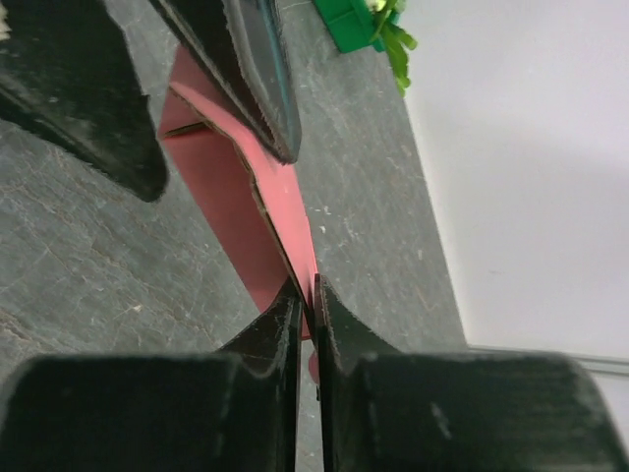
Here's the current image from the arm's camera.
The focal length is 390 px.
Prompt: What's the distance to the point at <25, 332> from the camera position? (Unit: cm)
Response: It's about 20.9 cm away.

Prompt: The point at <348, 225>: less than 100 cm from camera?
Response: yes

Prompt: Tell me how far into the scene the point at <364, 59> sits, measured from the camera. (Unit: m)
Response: Looks like 0.561 m.

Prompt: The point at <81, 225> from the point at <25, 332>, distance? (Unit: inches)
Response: That's roughly 2.7 in.

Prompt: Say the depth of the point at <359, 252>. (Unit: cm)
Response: Roughly 50.8 cm.

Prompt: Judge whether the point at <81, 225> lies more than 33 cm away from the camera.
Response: no

